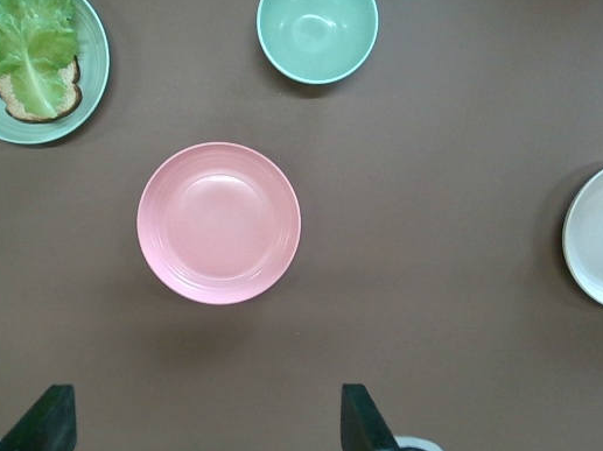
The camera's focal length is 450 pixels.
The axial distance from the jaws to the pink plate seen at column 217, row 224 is 16.3 inches.
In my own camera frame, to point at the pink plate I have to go up.
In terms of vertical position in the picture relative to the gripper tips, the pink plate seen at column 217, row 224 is further up.
